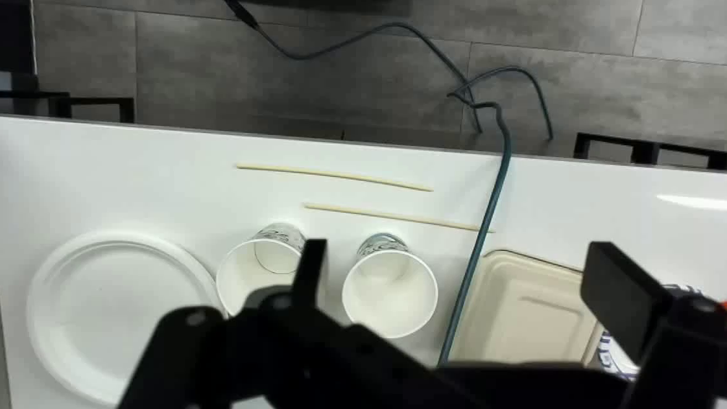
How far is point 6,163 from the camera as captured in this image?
523mm

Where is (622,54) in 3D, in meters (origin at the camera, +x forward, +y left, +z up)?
(1.296, -0.705, 0.408)

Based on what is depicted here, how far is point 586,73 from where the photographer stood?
1307 mm

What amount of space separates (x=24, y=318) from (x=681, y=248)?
0.774 m

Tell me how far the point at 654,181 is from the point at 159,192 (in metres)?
0.552

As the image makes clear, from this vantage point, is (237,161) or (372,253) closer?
(372,253)

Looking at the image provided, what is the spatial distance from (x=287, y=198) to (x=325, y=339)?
0.447m

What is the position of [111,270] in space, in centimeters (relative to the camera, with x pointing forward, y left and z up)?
(54.5, 28.8, -7.6)

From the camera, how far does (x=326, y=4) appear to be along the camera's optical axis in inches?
50.69

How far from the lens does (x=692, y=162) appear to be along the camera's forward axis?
0.622m

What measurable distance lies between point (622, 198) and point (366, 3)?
960 millimetres

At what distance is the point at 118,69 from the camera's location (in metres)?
1.372

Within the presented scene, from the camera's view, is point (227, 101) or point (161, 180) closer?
point (161, 180)

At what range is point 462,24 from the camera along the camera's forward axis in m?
1.287

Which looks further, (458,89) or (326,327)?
(458,89)

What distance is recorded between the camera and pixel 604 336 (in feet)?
1.773

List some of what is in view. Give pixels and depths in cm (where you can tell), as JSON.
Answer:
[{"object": "dark green cord", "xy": [496, 190]}, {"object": "floor", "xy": [206, 64], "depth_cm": 135.0}, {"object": "beige tray", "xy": [510, 311], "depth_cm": 48.8}, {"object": "white plate", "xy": [120, 305], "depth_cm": 55.5}]

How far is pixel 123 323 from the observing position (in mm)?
559
